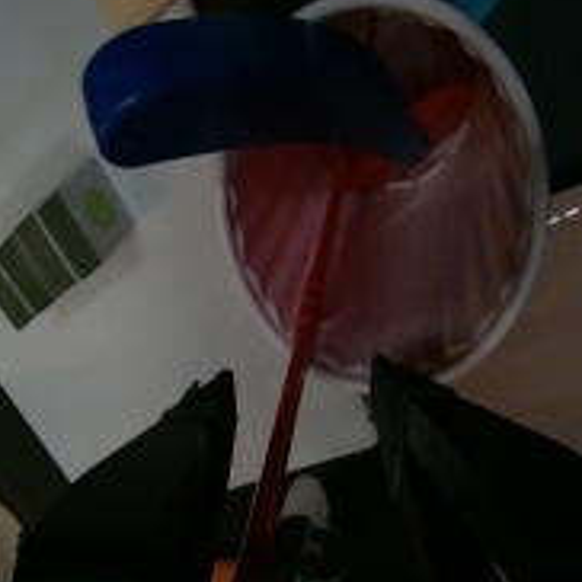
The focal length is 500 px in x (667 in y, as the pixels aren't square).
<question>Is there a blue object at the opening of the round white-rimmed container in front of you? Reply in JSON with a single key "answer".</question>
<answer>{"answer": "yes"}</answer>
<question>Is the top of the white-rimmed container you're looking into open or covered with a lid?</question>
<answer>The top of the container is open.</answer>
<question>What distance separates the spot located at <247, 94> from the camera? Report lengths in mm.</question>
<answer>134</answer>
<question>What is the distance between the spot located at <247, 94> and pixel <119, 372>, measured point to point? Report lengths in mm.</question>
<answer>281</answer>
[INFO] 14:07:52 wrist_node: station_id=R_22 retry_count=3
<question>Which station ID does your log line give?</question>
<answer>The station ID in the log line is R_22.</answer>
<question>How far does pixel <554, 123> lie from the point of view of this shot? Report lengths in mm.</question>
<answer>245</answer>
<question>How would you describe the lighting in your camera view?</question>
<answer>Dim and underexposed</answer>
